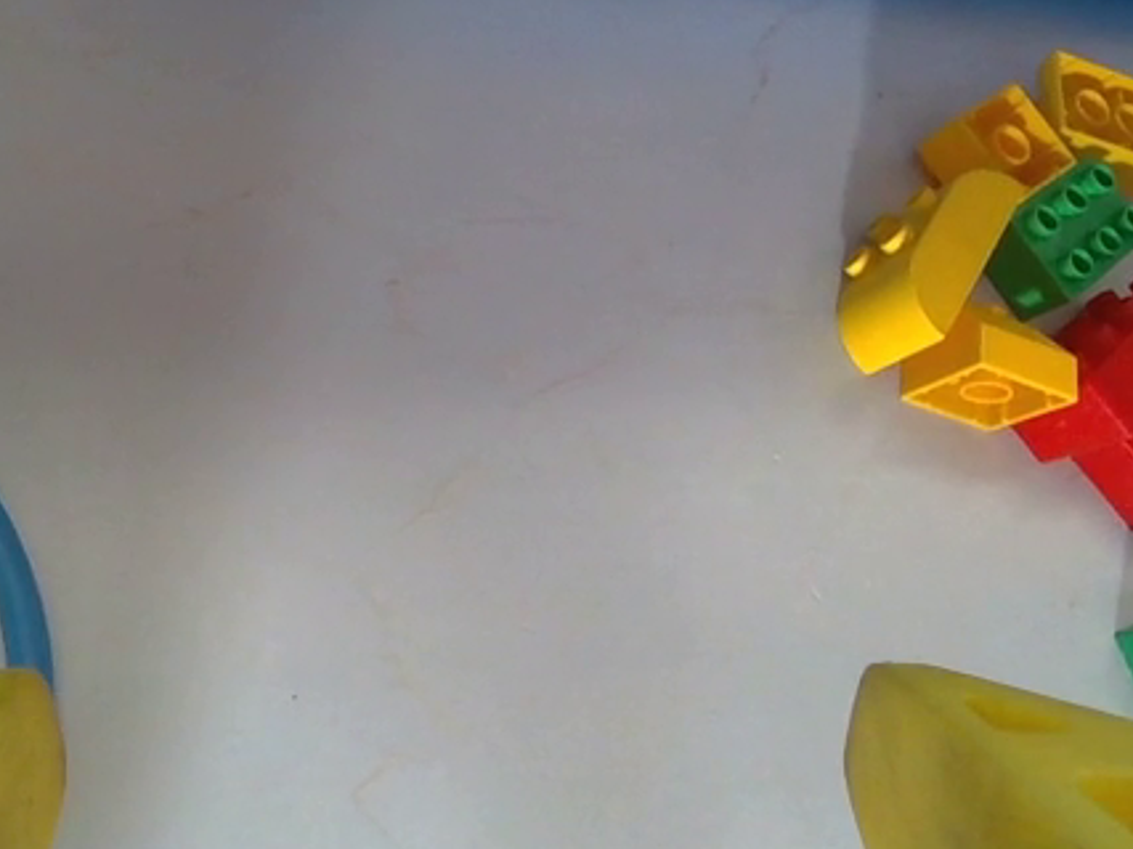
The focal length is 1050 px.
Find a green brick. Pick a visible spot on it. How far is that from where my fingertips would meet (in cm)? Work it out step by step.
Where the fingertips would meet: at (453, 721), depth: about 9.4 cm
Green brick: at (1075, 226), depth: about 31.5 cm
Forward = object depth - fingertip depth = 31.5 - 9.4 = 22.1 cm
Right of the fingertips: about 19.3 cm
Down from the fingertips: about -6.7 cm
Total distance = sqrt(forward^2 + right^2 + down^2) = sqrt(22.1^2 + 19.3^2 + (-6.7)^2) = 30.1 cm
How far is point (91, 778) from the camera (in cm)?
20.8
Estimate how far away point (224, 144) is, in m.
0.263
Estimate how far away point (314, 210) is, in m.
0.264
